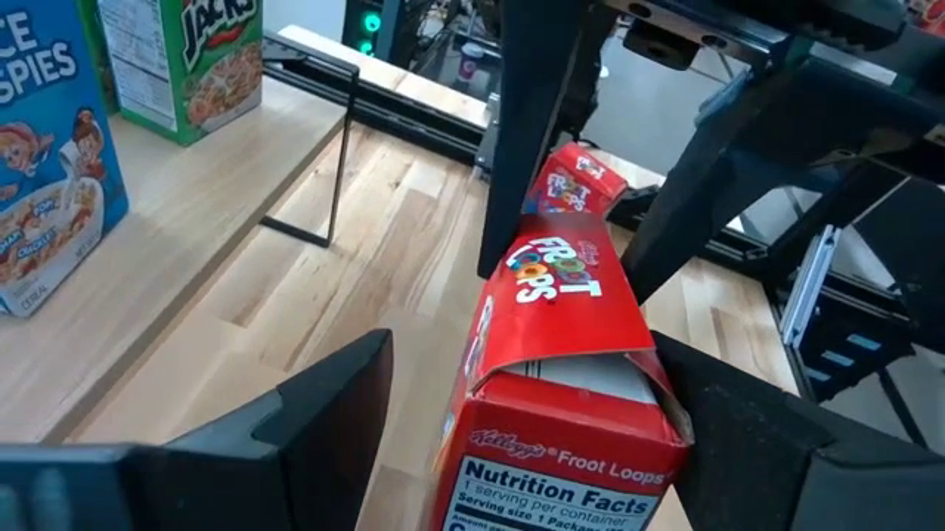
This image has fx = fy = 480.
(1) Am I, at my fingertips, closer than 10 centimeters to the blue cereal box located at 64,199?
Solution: no
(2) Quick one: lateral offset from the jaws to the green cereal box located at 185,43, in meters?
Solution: 0.158 meters to the left.
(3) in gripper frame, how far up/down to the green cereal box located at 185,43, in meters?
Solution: Move the gripper 0.081 meters up.
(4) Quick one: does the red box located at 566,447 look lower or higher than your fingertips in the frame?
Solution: In the frame, the red box located at 566,447 appears lower than the fingertips.
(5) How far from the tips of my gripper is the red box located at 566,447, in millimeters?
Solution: 33 millimeters, roughly.
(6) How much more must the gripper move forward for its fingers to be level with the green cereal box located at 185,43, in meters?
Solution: Something like 0.168 meters.
